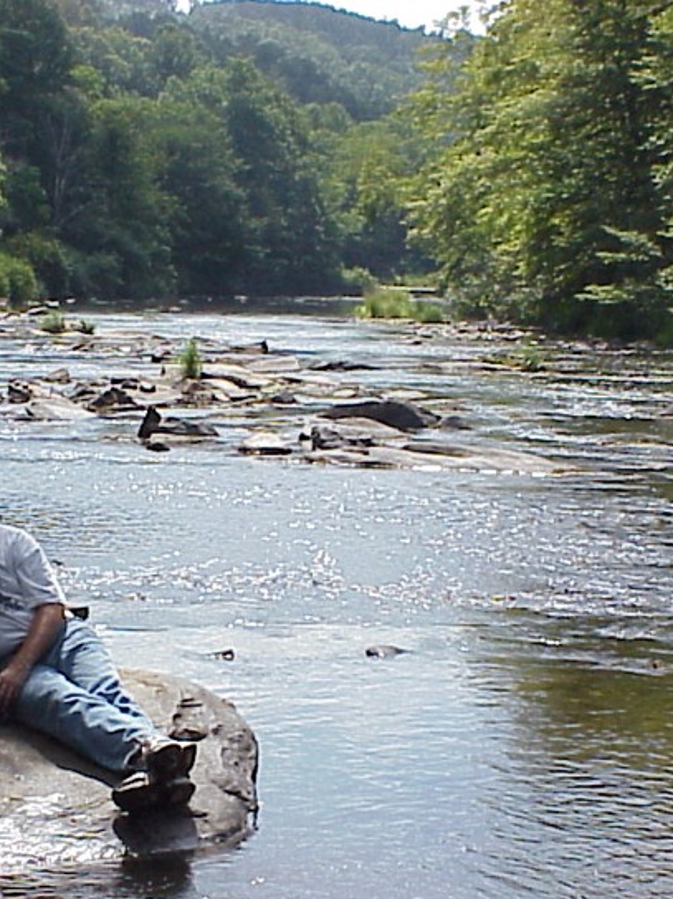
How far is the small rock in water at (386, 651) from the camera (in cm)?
930.5
